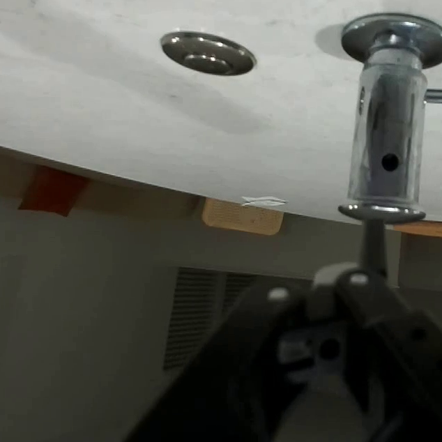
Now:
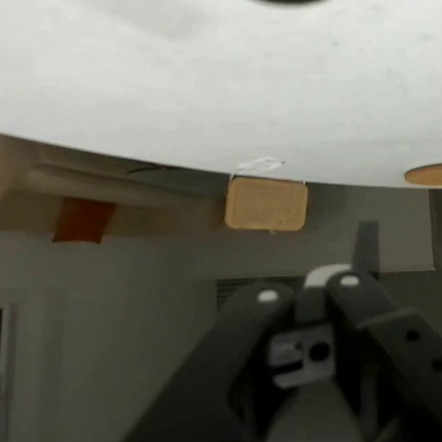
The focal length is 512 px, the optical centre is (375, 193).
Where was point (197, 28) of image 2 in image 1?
[257, 131]
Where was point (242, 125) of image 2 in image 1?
[261, 179]
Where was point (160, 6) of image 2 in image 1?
[234, 118]
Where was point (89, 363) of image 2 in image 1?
[36, 336]
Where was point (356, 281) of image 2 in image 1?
on the gripper
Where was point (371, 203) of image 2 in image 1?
hidden
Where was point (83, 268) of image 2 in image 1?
[45, 239]
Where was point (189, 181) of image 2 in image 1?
hidden
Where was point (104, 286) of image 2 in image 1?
[64, 261]
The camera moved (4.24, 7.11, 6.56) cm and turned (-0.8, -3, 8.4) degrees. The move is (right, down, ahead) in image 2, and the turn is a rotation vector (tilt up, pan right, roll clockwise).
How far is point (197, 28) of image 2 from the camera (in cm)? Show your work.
In image 1: (257, 131)
Lens distortion: small
Corrected for the turn = (257, 131) rotated by (0.8, 3, -8.4) degrees = (276, 140)
Disparity in y = 140 - 28 = 112 px
Pixels from centre = 140 - 193 = -53 px
Depth = (focal length * move down - pixels from centre * move ahead) / disparity = (512 * 7.11 - (-53) * 6.56) / 112 = (3640.32 - (-347.68)) / 112 = 3988 / 112 = 35.6 cm
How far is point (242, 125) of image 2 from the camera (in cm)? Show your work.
In image 1: (261, 179)
Lens distortion: small
Corrected for the turn = (261, 179) rotated by (0.8, 3, -8.4) degrees = (287, 187)
Disparity in y = 187 - 125 = 62 px
Pixels from centre = 187 - 193 = -6 px
Depth = (focal length * move down - pixels from centre * move ahead) / disparity = (512 * 7.11 - (-6) * 6.56) / 62 = (3640.32 - (-39.36)) / 62 = 3679.68 / 62 = 59.3 cm
